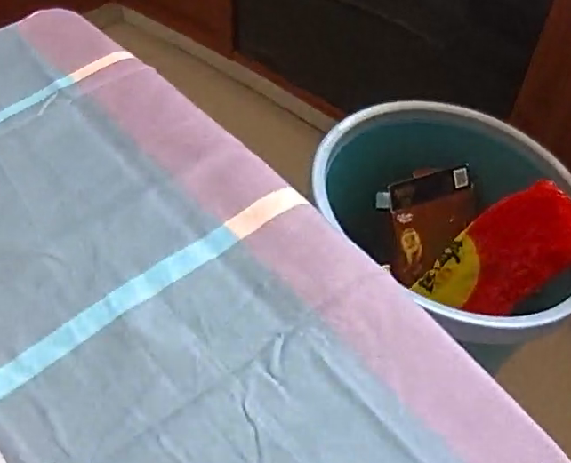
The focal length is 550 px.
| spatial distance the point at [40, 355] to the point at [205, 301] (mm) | 85 |
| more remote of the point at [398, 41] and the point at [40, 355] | point at [398, 41] |
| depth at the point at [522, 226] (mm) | 391 |
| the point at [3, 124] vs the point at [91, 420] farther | point at [3, 124] |
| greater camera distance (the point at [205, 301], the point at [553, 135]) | point at [553, 135] |
